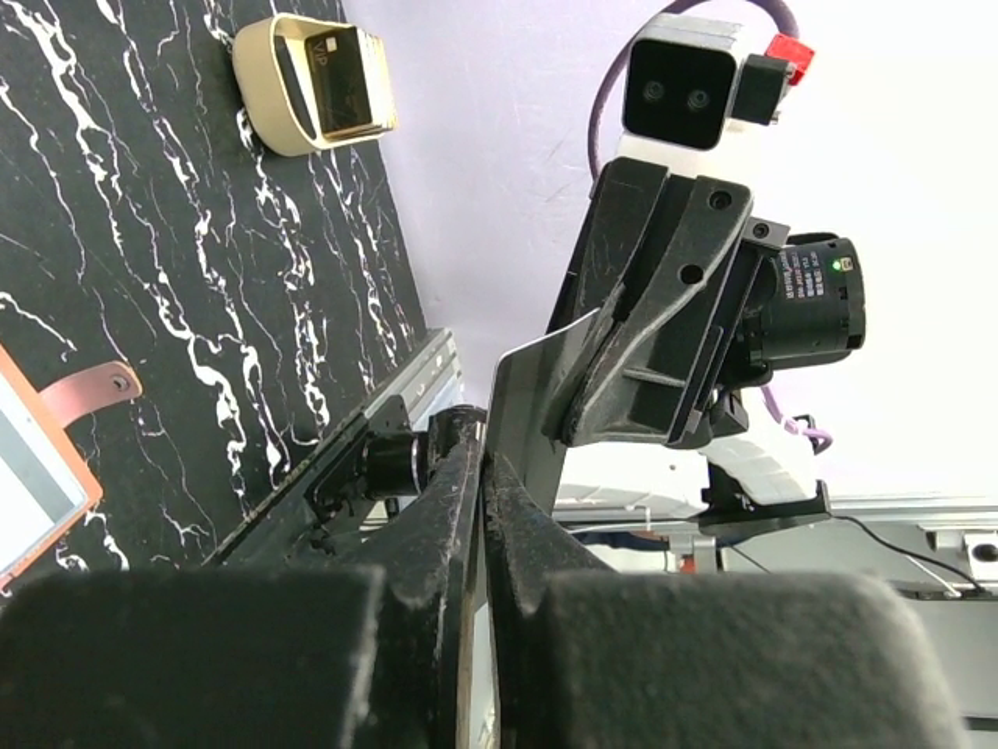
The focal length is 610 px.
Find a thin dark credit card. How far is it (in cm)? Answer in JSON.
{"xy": [334, 50], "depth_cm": 55.8}
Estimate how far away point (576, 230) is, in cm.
74.1
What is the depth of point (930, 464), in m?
0.78
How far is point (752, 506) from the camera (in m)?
0.53
